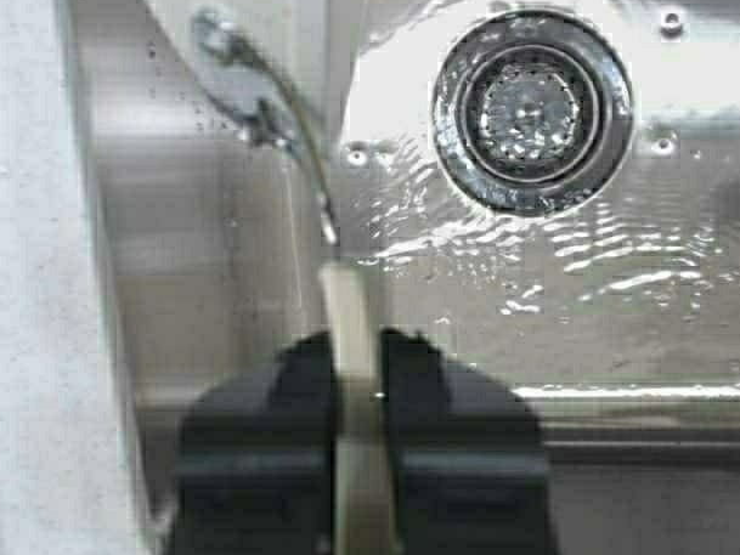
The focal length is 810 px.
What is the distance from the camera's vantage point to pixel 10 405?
1.051ft

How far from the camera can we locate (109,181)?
33.2cm

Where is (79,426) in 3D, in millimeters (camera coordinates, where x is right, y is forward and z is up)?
(-114, 317, -59)

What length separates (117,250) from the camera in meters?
0.33

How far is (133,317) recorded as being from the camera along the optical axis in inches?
13.08

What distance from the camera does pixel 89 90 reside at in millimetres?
313

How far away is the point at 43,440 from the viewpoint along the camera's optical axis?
319mm

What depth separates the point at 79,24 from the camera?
310mm

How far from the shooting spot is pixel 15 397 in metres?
0.32

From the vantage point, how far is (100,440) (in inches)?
12.62
